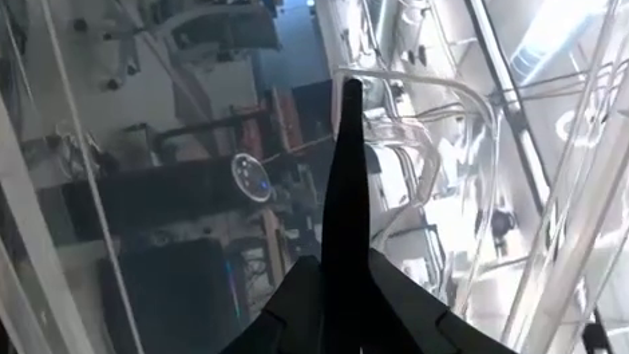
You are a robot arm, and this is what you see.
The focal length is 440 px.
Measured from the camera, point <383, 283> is 0.083 metres away.
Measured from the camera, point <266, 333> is 0.063 metres away.
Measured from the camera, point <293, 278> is 0.086 metres away.
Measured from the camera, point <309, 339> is 0.062 metres away.
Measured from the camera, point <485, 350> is 0.060 metres away.
